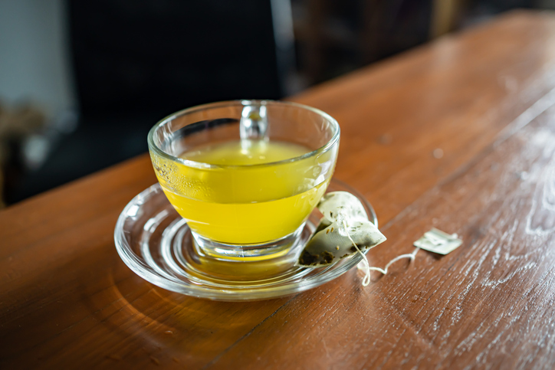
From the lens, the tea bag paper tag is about 38.4 cm away.
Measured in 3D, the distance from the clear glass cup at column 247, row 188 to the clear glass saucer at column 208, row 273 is 5.0 cm.
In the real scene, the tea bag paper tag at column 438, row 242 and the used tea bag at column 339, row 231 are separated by 6.3 cm, point to point.
